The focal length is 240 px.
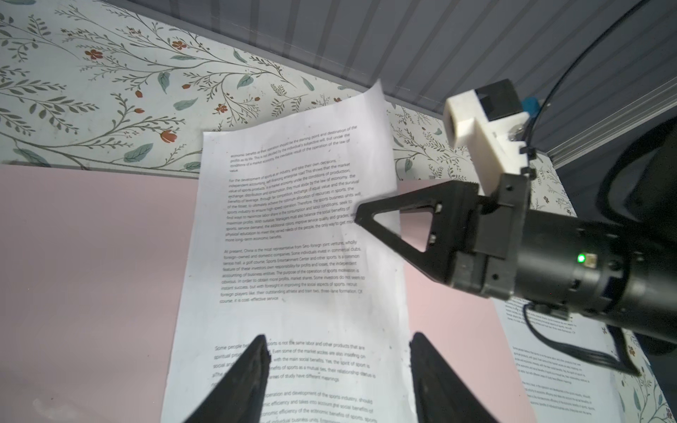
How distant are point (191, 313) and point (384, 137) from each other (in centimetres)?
22.9

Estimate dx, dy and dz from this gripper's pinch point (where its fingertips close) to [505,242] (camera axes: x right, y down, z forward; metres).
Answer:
(0.090, -0.035, 0.033)

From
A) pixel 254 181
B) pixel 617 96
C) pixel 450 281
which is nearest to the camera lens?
pixel 450 281

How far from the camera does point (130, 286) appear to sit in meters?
0.207

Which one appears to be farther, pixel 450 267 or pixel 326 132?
pixel 326 132

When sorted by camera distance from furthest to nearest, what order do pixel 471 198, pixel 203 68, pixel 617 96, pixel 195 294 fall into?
1. pixel 617 96
2. pixel 203 68
3. pixel 195 294
4. pixel 471 198

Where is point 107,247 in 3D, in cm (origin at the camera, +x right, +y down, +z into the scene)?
(-20.7, 3.0, 21.2)

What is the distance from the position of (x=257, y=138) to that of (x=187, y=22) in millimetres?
247

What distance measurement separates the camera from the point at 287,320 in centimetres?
22.0

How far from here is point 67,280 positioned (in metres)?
0.194

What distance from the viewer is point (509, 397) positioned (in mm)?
303

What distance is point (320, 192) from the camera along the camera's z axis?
0.231 metres

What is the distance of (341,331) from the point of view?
0.205m

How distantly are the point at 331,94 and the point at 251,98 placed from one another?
13.5 centimetres

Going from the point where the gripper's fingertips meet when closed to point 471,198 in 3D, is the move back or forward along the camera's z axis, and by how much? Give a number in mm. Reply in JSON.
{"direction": "forward", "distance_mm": 64}

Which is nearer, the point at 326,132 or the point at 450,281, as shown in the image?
the point at 450,281

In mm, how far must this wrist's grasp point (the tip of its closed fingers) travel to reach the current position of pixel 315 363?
134

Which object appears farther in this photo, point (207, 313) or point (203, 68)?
point (203, 68)

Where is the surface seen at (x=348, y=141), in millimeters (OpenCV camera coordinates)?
(10, -63, 229)

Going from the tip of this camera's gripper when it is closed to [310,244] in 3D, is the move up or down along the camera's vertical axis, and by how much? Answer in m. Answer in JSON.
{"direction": "up", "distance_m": 0.021}

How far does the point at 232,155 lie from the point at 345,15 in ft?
0.927

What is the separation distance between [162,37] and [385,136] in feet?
1.122

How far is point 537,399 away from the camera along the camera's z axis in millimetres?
318

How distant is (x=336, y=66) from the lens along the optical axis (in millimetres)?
450

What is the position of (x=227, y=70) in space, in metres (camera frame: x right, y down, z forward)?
(-0.161, -0.190, 0.343)

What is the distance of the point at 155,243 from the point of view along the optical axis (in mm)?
227

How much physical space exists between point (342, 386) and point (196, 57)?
0.413 m
